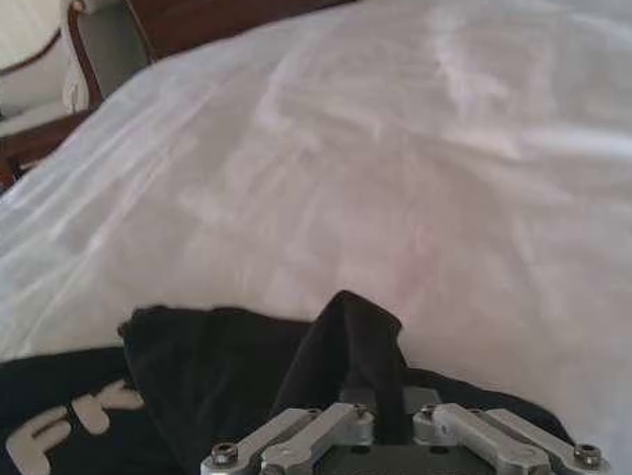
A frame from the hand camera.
Measured in 3D, the distance from point 487,29 to point 264,36 is 680 mm.
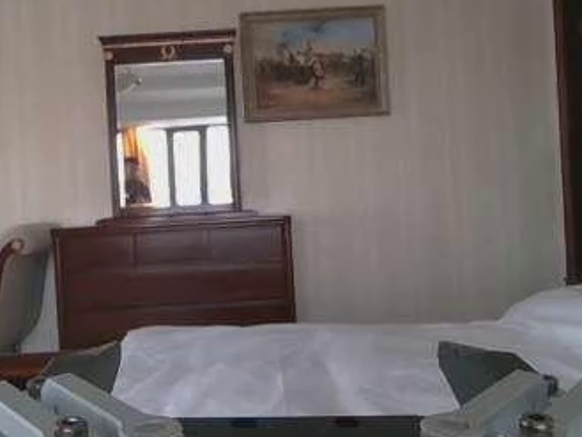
Measured in 3D, the distance from point 202,259 to the bed at 382,367 is 2049 mm.
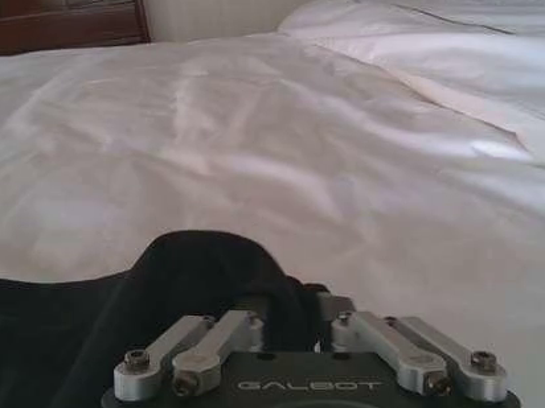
Measured in 3D, the distance from point 528,42 to point 408,53 is 219 mm.
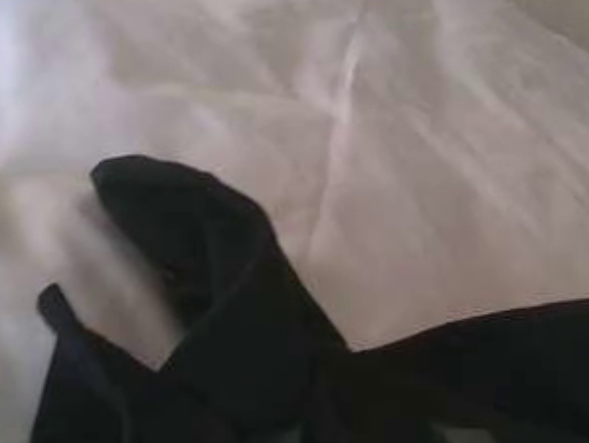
Measured in 3D, the distance from the black T-shirt at 224,321 to point 111,89 is 191 mm.
